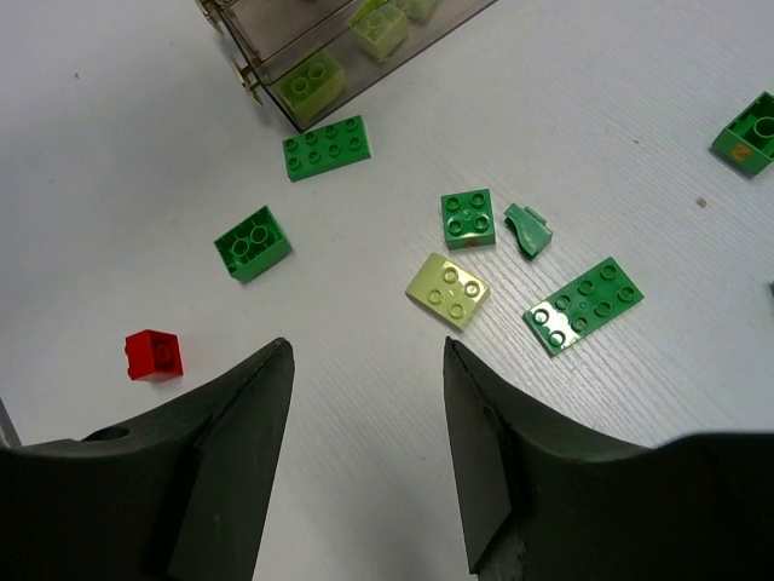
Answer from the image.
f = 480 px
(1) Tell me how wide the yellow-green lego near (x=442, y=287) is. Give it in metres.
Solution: ~0.03 metres
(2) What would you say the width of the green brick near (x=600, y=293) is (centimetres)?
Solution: ~3 centimetres
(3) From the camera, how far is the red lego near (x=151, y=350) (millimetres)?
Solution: ~325 millimetres
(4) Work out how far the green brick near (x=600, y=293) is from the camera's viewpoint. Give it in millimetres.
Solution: ~283 millimetres
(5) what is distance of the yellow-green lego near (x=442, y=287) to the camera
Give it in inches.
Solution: ~12 inches
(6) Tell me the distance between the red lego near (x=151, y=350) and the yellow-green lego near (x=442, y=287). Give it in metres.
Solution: ~0.20 metres
